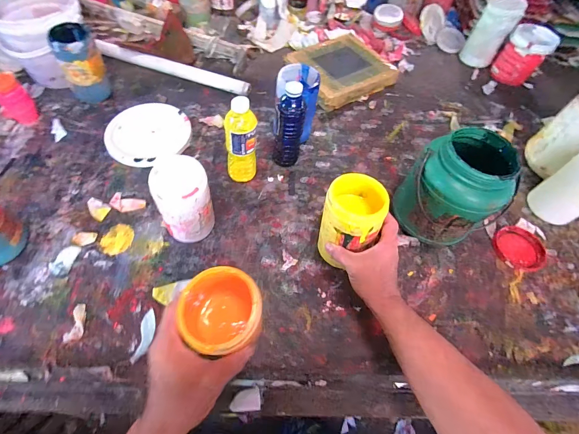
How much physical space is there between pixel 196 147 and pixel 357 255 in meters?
0.469

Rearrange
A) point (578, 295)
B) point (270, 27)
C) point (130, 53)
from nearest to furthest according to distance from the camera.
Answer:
point (578, 295) < point (130, 53) < point (270, 27)

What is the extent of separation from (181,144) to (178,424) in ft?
1.883

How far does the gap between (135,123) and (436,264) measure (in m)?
0.759

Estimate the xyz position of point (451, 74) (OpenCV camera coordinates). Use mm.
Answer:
(490, -439, 971)

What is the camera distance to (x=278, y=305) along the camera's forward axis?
0.587 m

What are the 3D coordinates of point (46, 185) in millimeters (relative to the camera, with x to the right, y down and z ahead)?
(-534, -71, 657)

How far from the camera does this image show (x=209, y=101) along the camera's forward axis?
2.687 feet

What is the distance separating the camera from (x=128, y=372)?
0.516 meters

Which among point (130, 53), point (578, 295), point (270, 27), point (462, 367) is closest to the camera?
point (462, 367)

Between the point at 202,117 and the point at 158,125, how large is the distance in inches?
4.38

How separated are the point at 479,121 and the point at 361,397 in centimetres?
76.4

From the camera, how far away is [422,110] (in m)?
0.880

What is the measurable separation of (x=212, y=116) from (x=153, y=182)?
356 mm

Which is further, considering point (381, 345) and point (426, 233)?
point (426, 233)

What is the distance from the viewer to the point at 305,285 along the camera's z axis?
0.609 metres

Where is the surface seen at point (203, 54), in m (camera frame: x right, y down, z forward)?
(-0.256, -0.485, 0.896)

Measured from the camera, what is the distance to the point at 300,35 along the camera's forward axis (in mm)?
978

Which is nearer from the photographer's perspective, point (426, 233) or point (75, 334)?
point (75, 334)

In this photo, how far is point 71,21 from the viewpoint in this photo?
0.670 metres

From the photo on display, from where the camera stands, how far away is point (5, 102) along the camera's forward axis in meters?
0.675

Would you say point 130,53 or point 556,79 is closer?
point 130,53

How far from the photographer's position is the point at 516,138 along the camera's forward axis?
2.796 ft
